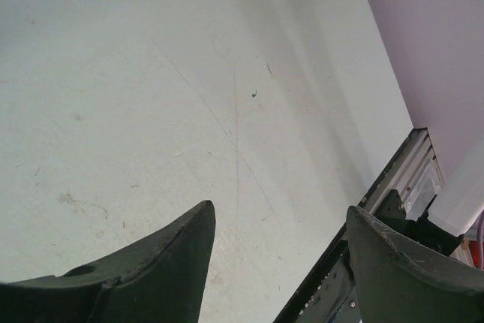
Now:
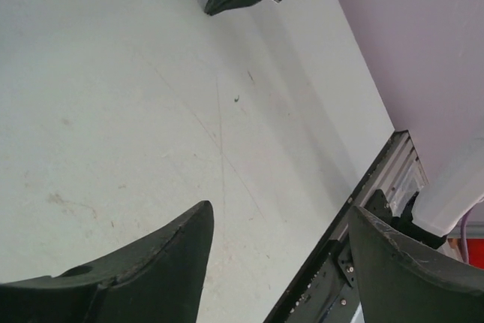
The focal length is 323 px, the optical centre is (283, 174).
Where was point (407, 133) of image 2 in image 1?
[425, 130]
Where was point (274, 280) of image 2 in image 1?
[284, 282]
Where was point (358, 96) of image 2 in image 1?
[378, 91]
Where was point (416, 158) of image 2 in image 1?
[433, 157]
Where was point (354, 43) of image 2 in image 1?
[377, 34]
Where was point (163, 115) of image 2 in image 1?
[178, 111]
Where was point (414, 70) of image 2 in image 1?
[439, 66]
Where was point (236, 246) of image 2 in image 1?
[248, 247]
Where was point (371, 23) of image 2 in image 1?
[397, 14]
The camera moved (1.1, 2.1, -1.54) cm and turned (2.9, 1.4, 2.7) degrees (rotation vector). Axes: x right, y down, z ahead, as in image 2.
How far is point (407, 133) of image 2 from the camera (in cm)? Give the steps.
Match in image 1: (425, 130)
Lens distortion: small
With the camera's turn undone = (425, 130) rotated by (-2.9, -1.4, -2.7) degrees = (413, 141)
Shift in y = 141 - 133 = 8 px, too small to triangulate
Depth by eye ≈ 77.6 cm
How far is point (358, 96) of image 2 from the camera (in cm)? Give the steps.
Match in image 1: (378, 91)
Lens distortion: small
With the camera's turn undone = (378, 91) rotated by (-2.9, -1.4, -2.7) degrees = (365, 105)
Shift in y = 105 - 96 = 9 px, too small to triangulate
Depth by eye ≈ 64.9 cm
